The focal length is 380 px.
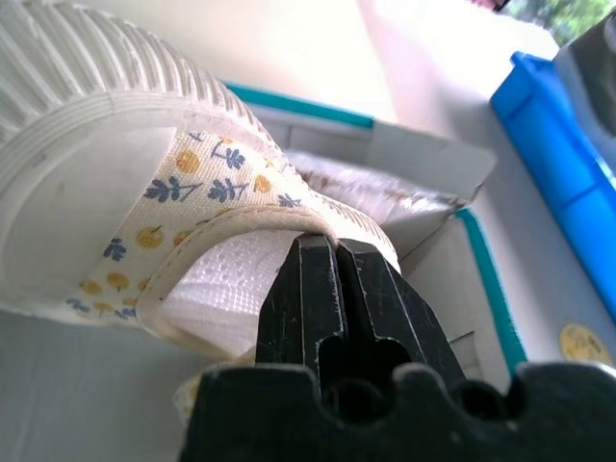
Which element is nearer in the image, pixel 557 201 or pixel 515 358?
pixel 515 358

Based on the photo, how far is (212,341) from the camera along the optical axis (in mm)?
133

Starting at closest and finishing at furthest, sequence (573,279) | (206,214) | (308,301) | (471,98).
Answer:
1. (308,301)
2. (206,214)
3. (573,279)
4. (471,98)

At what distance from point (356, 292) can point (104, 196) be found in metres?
0.06

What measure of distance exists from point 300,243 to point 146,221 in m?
0.04

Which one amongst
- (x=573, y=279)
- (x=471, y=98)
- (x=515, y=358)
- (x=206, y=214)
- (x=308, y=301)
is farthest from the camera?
(x=471, y=98)

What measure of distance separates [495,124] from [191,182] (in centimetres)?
41.4

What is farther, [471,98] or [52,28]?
[471,98]

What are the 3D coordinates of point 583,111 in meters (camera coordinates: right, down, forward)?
(0.260, -0.111, 0.348)

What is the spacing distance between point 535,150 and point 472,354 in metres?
0.29

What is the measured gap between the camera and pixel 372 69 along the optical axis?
38.6cm

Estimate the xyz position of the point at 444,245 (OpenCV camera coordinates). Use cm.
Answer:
(6.7, 0.7, 18.1)

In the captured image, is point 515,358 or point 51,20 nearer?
point 51,20

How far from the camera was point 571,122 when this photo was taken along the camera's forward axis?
33.3 cm

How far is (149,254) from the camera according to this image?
96mm

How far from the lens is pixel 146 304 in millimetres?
107

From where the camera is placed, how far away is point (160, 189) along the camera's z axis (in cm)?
8.6

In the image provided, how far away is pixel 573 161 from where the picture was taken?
0.33 m

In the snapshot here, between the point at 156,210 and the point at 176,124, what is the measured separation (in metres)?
0.02

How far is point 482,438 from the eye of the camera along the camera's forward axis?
1.87 inches

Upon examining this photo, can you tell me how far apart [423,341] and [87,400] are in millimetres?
144

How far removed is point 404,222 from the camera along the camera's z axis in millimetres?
180

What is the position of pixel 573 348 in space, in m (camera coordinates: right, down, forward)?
(0.192, 0.084, 0.267)
